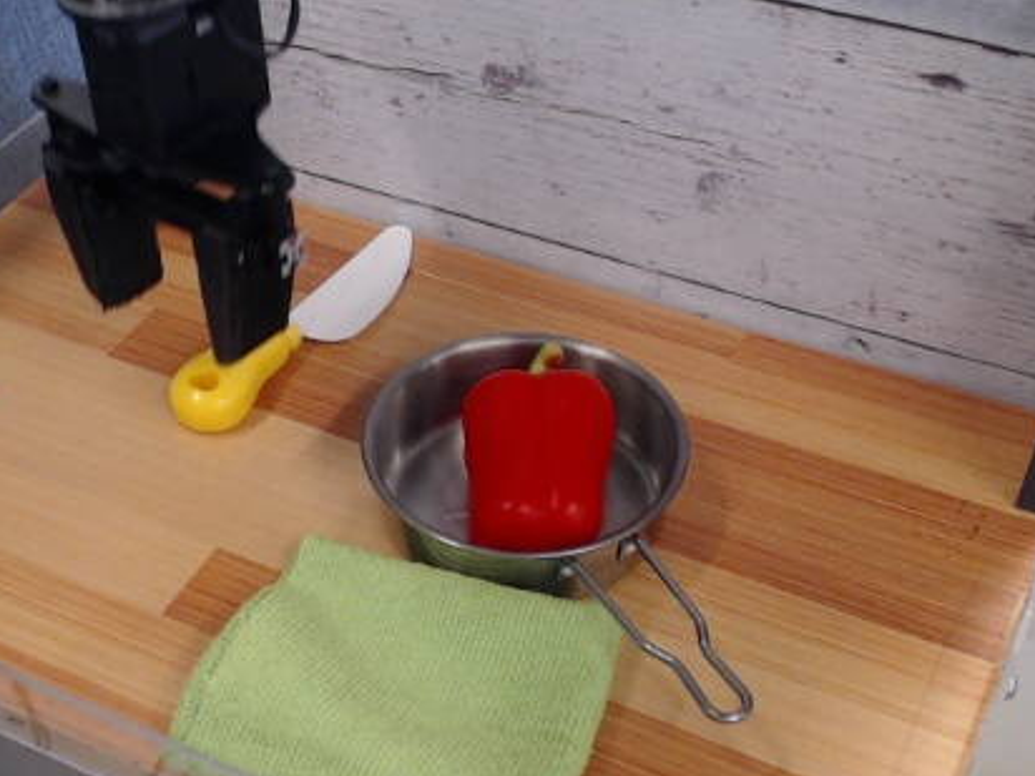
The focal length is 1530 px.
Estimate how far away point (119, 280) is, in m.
0.489
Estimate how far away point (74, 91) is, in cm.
45.9
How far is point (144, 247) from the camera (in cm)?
49.2
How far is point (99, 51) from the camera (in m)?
0.417
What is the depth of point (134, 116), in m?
0.423
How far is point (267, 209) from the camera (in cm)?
42.1
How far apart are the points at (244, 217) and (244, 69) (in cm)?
4.7
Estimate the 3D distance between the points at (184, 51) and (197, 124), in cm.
2.2
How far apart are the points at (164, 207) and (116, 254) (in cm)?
4.1
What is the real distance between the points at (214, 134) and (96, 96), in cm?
3.4
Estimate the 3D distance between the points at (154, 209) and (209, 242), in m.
0.036
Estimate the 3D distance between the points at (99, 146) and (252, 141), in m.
0.062
